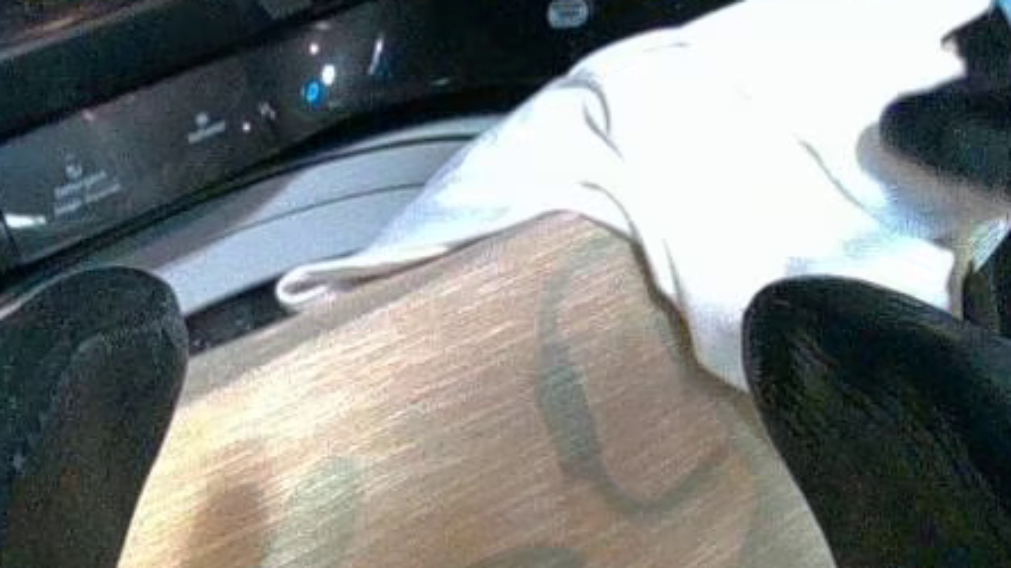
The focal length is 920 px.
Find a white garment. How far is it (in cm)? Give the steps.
Pixel: (714, 139)
Opposite edges: (603, 50), (712, 371)
Span in the image = √((712 - 603)² + (371 - 50)²) = 339 px
Actual span ≈ 10.7 cm
Depth = focal length × actual span / span in the image = 920 × 10.7 / 339 = 29.0 cm
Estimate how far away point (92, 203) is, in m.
0.614
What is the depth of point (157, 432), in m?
0.098
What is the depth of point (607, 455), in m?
0.250
